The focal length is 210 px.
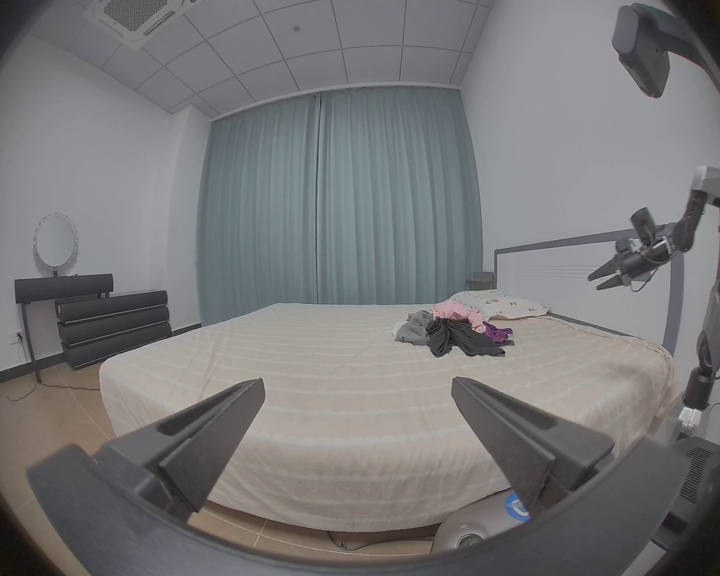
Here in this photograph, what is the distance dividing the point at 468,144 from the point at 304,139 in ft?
5.945

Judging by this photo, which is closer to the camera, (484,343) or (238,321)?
(484,343)

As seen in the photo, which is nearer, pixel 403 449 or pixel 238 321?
pixel 403 449

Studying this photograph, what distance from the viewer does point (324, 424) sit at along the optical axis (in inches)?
14.09

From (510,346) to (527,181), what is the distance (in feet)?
3.948

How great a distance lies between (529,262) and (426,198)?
1.152 metres

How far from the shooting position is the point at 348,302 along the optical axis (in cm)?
205.4

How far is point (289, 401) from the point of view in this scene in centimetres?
42.1

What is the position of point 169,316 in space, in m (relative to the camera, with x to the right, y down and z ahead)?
(-2.167, 0.344, 1.811)

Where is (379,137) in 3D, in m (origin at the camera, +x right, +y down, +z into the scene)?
(0.208, -1.598, 1.878)

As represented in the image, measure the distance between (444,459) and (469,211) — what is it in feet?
7.109

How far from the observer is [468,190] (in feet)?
6.103

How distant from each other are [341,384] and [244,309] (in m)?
2.105

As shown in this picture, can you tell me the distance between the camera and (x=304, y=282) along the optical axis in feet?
6.800

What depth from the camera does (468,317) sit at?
2.669 feet

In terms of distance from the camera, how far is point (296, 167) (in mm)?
1974

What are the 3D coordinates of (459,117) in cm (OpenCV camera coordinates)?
(113.4, -192.5, 176.7)

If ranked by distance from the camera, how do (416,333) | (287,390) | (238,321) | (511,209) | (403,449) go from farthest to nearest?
1. (511,209)
2. (238,321)
3. (416,333)
4. (287,390)
5. (403,449)

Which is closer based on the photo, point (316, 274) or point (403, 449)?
point (403, 449)

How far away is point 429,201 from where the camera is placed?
1906 mm

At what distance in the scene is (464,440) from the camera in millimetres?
295

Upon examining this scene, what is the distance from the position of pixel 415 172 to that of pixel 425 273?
1.039 meters

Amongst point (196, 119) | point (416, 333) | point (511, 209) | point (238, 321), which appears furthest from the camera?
point (196, 119)
